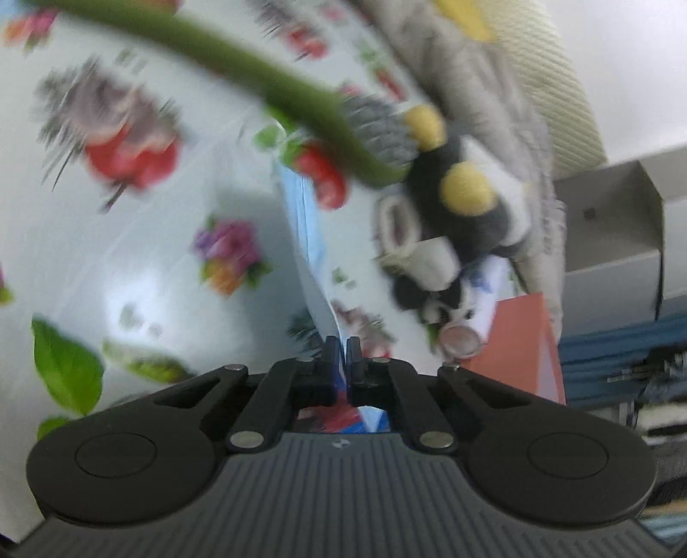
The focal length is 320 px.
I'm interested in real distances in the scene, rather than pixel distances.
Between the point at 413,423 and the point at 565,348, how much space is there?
2673 millimetres

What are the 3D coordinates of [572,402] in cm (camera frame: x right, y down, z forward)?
(166.0, 95.3, 173.9)

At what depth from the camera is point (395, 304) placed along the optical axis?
0.327 metres

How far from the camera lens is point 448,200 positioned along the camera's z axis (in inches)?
11.48

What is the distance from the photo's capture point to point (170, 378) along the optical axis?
0.510 feet

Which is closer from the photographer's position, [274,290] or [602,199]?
[274,290]

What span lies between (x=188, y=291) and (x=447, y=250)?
23.7 centimetres

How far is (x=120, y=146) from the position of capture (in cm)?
15.4

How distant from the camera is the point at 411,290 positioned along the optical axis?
0.319 m

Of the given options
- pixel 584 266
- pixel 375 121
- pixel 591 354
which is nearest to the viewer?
pixel 375 121

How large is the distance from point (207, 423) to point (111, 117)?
197mm

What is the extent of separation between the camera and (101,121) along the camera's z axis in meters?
0.144

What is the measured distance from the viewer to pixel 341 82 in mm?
336

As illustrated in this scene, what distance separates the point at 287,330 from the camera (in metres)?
0.224

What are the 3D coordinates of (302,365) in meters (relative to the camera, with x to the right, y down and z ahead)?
(-0.013, 0.032, 0.103)

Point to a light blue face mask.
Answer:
[307, 240]

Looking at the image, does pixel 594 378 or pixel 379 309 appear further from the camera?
pixel 594 378

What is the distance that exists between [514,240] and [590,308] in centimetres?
199.5

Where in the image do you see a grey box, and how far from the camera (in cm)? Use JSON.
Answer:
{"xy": [614, 223], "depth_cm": 157.5}
